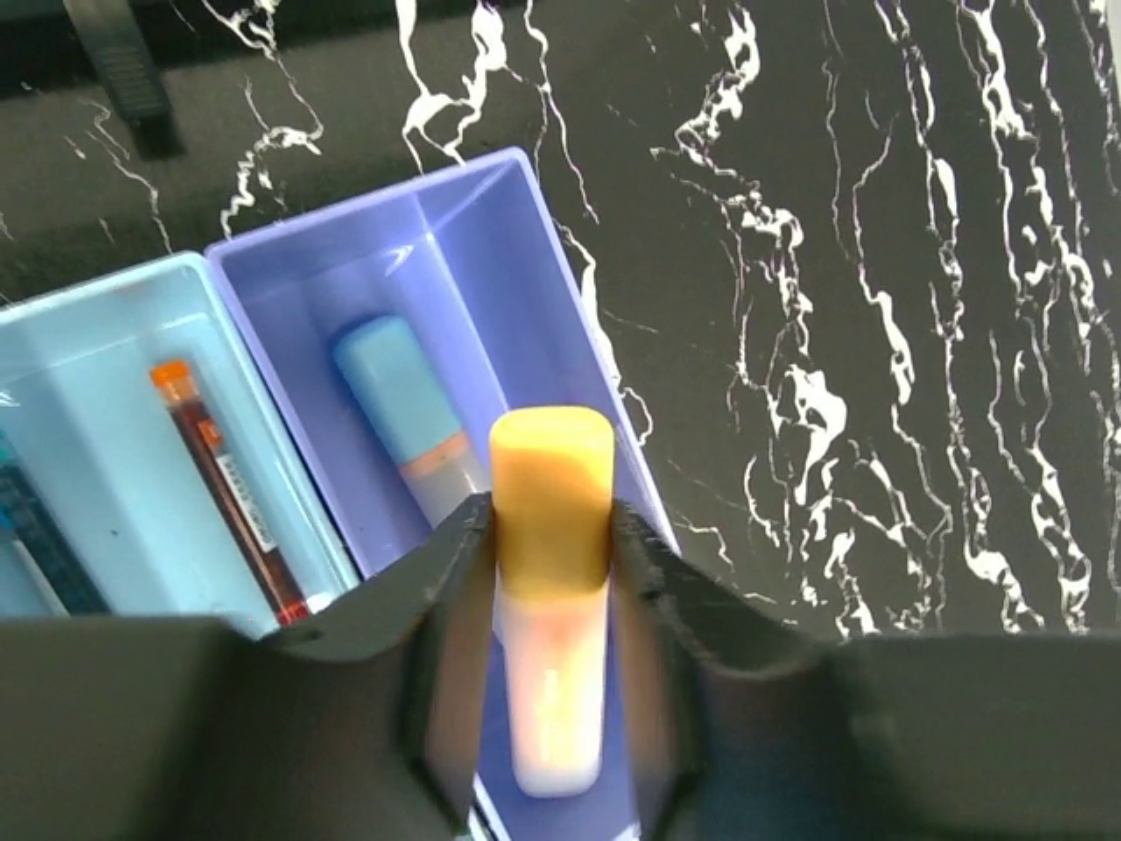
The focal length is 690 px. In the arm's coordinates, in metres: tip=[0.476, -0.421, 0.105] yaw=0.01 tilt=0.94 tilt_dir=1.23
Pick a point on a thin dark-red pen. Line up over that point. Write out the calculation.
Thin dark-red pen: at (219, 491)
Spot straight below the gripper: (554, 515)
Error right in the picture ≈ -0.068 m
Error up in the picture ≈ 0.000 m
Picture right, in the arm's axes = (cos(yaw), sin(yaw)) = (cos(0.01), sin(0.01)) = (1.000, 0.010)
Picture up, in the arm's axes = (-sin(yaw), cos(yaw)) = (-0.010, 1.000)
Move = error right × picture right + error up × picture up = -0.068 × (1.000, 0.010) + 0.000 × (-0.010, 1.000) = (-0.068, -0.001) m
Goal = tip + move = (0.476, -0.421) + (-0.068, -0.001) = (0.408, -0.422) m
Length of the move = √((-0.068)² + (-0.001)²) = 0.068 m
Lined up before moving (within 0.02 m)? 0.068 ≥ 0.02, so no
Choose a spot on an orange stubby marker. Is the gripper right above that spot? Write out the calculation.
Orange stubby marker: at (550, 465)
Spot straight below the gripper: (554, 515)
Error right in the picture ≈ -0.010 m
Error up in the picture ≈ 0.012 m
Picture right, in the arm's axes = (cos(yaw), sin(yaw)) = (cos(0.01), sin(0.01)) = (1.000, 0.010)
Picture up, in the arm's axes = (-sin(yaw), cos(yaw)) = (-0.010, 1.000)
Move = error right × picture right + error up × picture up = -0.010 × (1.000, 0.010) + 0.012 × (-0.010, 1.000) = (-0.010, 0.012) m
Goal = tip + move = (0.476, -0.421) + (-0.010, 0.012) = (0.466, -0.409) m
Length of the move = √((-0.010)² + 0.012²) = 0.016 m
Lined up (within 0.02 m)? 0.016 < 0.02, so yes
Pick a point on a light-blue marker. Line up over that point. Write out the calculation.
Light-blue marker: at (394, 395)
Spot straight below the gripper: (554, 515)
Error right in the picture ≈ -0.023 m
Error up in the picture ≈ 0.027 m
Picture right, in the arm's axes = (cos(yaw), sin(yaw)) = (cos(0.01), sin(0.01)) = (1.000, 0.010)
Picture up, in the arm's axes = (-sin(yaw), cos(yaw)) = (-0.010, 1.000)
Move = error right × picture right + error up × picture up = -0.023 × (1.000, 0.010) + 0.027 × (-0.010, 1.000) = (-0.023, 0.027) m
Goal = tip + move = (0.476, -0.421) + (-0.023, 0.027) = (0.453, -0.394) m
Length of the move = √((-0.023)² + 0.027²) = 0.035 m
Lined up before moving (within 0.02 m)? 0.035 ≥ 0.02, so no
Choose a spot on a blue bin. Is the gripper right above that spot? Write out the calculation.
Blue bin: at (105, 351)
Spot straight below the gripper: (554, 515)
Error right in the picture ≈ -0.097 m
Error up in the picture ≈ 0.038 m
Picture right, in the arm's axes = (cos(yaw), sin(yaw)) = (cos(0.01), sin(0.01)) = (1.000, 0.010)
Picture up, in the arm's axes = (-sin(yaw), cos(yaw)) = (-0.010, 1.000)
Move = error right × picture right + error up × picture up = -0.097 × (1.000, 0.010) + 0.038 × (-0.010, 1.000) = (-0.097, 0.037) m
Goal = tip + move = (0.476, -0.421) + (-0.097, 0.037) = (0.379, -0.384) m
Length of the move = √((-0.097)² + 0.037²) = 0.104 m
Lined up (within 0.02 m)? 0.104 ≥ 0.02, so no
